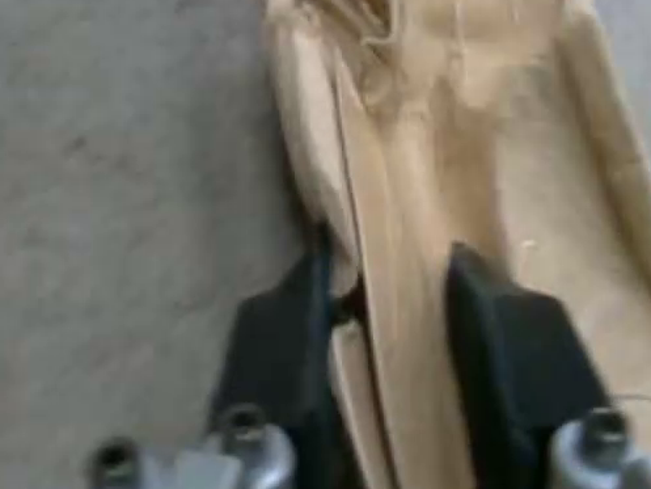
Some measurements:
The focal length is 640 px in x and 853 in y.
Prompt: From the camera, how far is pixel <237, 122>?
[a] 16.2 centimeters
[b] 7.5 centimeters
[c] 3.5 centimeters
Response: a

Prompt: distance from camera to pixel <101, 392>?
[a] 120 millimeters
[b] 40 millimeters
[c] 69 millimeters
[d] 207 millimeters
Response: a

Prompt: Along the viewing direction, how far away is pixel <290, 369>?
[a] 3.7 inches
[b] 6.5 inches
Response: a

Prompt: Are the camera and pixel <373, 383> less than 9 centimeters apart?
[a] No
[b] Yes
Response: a

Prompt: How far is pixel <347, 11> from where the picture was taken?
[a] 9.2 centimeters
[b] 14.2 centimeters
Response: b

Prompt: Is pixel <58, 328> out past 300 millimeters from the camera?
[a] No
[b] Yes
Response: a

